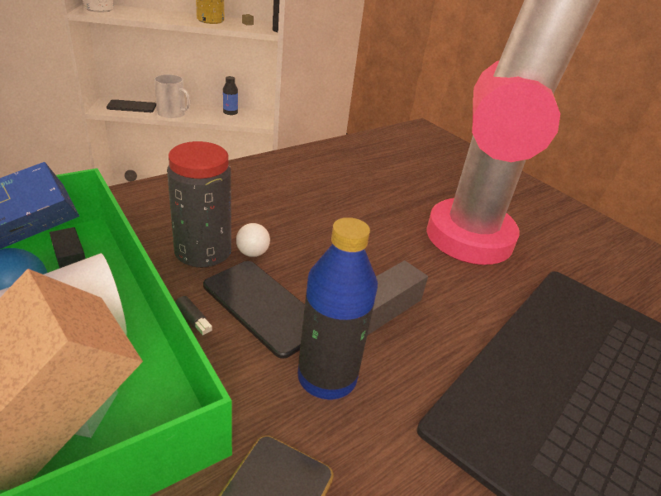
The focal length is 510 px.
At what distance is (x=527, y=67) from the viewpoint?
56.8 cm

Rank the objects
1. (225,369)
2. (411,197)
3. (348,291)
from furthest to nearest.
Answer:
(411,197) → (225,369) → (348,291)

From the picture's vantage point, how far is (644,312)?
0.66 meters

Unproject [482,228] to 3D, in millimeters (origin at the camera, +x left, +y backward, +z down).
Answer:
(-205, -692, -26)

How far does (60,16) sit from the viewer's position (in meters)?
1.40

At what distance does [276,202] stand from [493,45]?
196.1 cm

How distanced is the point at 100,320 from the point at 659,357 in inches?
22.78

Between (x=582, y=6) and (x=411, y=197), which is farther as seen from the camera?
(x=411, y=197)

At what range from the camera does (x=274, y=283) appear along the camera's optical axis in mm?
611

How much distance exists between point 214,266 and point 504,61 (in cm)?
41.9

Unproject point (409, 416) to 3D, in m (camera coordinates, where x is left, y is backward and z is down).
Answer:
(-0.075, -0.491, 0.161)

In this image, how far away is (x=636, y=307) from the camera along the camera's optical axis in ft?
2.18

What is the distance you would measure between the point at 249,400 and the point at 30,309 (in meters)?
0.22

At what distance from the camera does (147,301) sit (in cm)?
56.6

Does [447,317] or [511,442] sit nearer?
[511,442]

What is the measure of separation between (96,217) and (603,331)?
0.65 meters

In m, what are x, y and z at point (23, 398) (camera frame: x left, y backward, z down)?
(0.192, -0.321, 0.094)

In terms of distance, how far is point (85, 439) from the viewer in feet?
1.42

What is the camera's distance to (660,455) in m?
0.47

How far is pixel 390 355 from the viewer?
55.1 centimetres

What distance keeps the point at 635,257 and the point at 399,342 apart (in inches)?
16.96

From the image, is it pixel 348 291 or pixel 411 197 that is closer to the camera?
pixel 348 291

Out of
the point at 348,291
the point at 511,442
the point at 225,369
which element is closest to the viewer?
the point at 348,291
